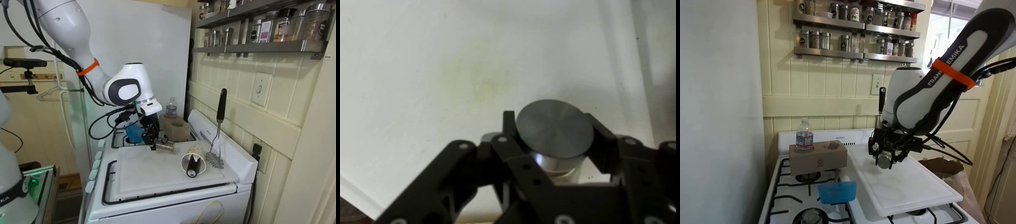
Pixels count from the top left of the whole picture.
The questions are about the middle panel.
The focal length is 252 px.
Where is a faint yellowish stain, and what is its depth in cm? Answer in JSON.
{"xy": [485, 88], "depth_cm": 19.4}
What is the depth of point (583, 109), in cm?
21.5
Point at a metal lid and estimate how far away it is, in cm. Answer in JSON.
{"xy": [555, 127], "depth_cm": 13.8}
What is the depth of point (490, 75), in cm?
18.8
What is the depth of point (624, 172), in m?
0.093
